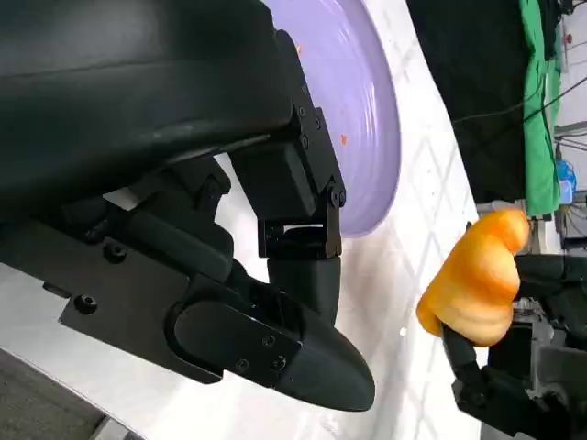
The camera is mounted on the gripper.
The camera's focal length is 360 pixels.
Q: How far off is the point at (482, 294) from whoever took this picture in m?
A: roughly 0.219 m
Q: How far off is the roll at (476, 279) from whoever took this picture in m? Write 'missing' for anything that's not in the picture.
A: roughly 0.218 m
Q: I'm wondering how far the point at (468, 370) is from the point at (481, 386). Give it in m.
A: roughly 0.014 m
